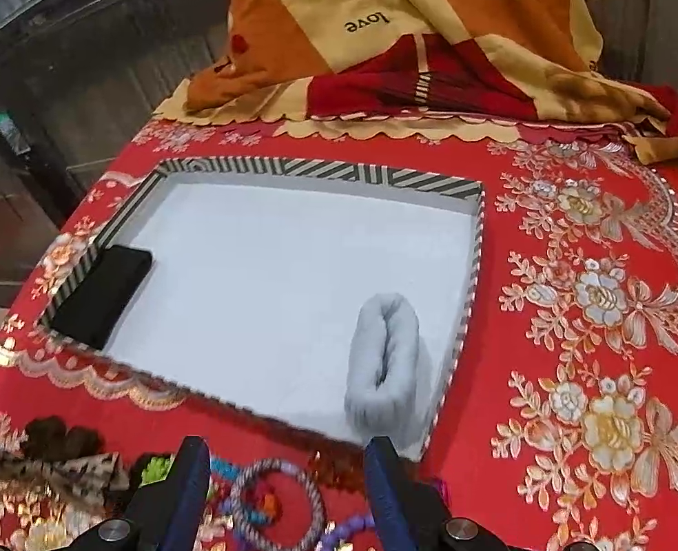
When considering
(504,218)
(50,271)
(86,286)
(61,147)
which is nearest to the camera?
(86,286)

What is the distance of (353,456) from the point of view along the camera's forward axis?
217 mm

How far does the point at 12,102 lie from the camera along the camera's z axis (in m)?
0.875

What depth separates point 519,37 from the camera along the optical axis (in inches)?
18.05

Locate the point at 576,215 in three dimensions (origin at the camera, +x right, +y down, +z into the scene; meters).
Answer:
(0.218, -0.061, 0.345)

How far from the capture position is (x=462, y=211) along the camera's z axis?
35.2cm

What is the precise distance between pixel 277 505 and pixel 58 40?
3.472 ft

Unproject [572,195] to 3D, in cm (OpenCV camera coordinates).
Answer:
(22.5, -8.3, 36.2)

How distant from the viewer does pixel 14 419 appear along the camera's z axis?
0.280 meters

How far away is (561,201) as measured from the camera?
35.8 centimetres

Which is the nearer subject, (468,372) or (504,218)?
(468,372)

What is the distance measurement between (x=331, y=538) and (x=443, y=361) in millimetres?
131

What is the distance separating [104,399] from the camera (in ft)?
0.931

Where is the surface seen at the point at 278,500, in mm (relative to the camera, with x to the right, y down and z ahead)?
(-33, 130, 221)

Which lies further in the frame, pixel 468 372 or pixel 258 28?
pixel 258 28

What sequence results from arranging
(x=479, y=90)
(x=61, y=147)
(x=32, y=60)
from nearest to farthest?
(x=479, y=90), (x=32, y=60), (x=61, y=147)

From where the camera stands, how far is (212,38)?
28.51 inches

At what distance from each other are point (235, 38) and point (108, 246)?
0.359 metres

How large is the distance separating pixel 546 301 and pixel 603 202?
15.3 centimetres

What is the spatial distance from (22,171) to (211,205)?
1047 mm

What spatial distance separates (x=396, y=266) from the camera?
0.326 m

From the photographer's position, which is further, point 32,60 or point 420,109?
point 32,60

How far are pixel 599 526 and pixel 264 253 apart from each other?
32.2cm
